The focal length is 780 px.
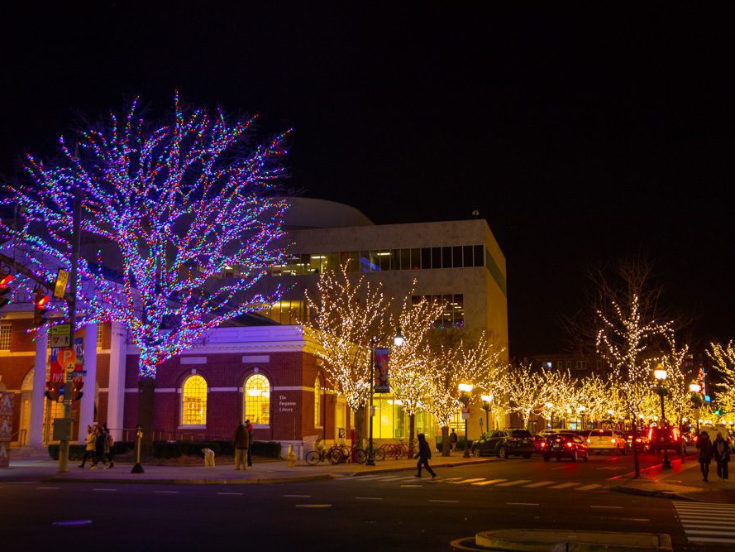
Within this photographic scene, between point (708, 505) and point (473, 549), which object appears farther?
point (708, 505)

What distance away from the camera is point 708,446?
27.4 m

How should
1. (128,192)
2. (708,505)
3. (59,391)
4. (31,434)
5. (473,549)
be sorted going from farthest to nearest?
(31,434) > (128,192) > (59,391) > (708,505) > (473,549)

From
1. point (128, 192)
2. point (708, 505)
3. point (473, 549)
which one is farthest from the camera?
point (128, 192)

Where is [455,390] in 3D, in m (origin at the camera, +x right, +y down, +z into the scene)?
(6.67, 8.68, 59.36)

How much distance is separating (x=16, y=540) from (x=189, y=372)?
108ft

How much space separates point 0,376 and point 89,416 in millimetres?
8891

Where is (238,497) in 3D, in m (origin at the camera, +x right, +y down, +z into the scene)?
(-3.18, 5.47, 19.35)

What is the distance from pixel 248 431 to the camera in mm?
31357

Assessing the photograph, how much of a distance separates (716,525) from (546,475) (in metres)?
16.6

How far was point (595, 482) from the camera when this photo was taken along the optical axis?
2745 centimetres

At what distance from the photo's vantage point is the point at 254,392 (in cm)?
4308

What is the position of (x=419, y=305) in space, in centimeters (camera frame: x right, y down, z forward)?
(358, 205, 5365)

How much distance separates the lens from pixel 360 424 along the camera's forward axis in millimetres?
43289

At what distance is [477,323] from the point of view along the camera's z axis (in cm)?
7475

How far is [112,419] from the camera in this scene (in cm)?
4434

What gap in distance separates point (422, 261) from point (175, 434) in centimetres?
3949

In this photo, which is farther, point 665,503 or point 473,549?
point 665,503

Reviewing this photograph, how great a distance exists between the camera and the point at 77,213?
28584mm

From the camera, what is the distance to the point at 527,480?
91.4ft

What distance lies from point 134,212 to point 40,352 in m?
12.6

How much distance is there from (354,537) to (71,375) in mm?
18587
